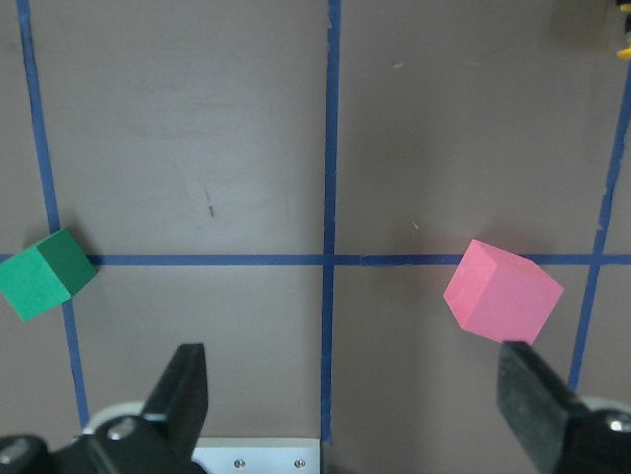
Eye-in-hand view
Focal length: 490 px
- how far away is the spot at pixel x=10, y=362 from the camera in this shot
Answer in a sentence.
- The spot at pixel x=10, y=362 lies at roughly 46.3 centimetres from the camera.
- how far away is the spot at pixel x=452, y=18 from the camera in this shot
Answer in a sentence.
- The spot at pixel x=452, y=18 lies at roughly 37.2 centimetres from the camera.
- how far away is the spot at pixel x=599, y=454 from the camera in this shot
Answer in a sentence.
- The spot at pixel x=599, y=454 lies at roughly 8.9 centimetres from the camera.
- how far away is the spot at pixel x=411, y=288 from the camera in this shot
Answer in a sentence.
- The spot at pixel x=411, y=288 lies at roughly 44.1 centimetres from the camera.
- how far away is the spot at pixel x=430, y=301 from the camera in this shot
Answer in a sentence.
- The spot at pixel x=430, y=301 lies at roughly 44.5 centimetres from the camera.
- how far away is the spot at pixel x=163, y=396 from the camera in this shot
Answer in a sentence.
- The spot at pixel x=163, y=396 lies at roughly 11.5 centimetres from the camera.
